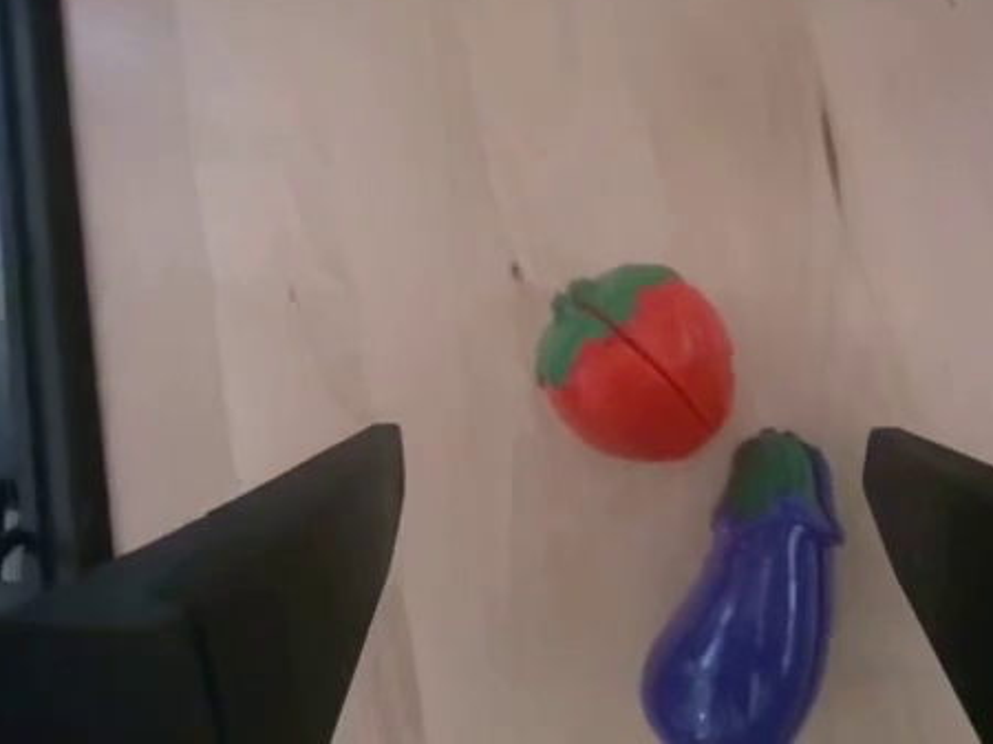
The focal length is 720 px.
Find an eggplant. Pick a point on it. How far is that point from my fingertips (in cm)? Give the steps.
Where the fingertips would meet: at (650, 466), depth ≈ 10.9 cm
Eggplant: at (738, 659), depth ≈ 14.4 cm
Ahead = object depth - fingertip depth = 14.4 - 10.9 = 3.5 cm
Right of the fingertips ≈ 2.1 cm
Down from the fingertips ≈ 4.5 cm
Total distance = sqrt(ahead^2 + right^2 + down^2) = sqrt(3.5^2 + 2.1^2 + 4.5^2) = 6.1 cm
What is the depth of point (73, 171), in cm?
23.4
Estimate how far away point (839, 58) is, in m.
0.181
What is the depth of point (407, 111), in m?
0.207
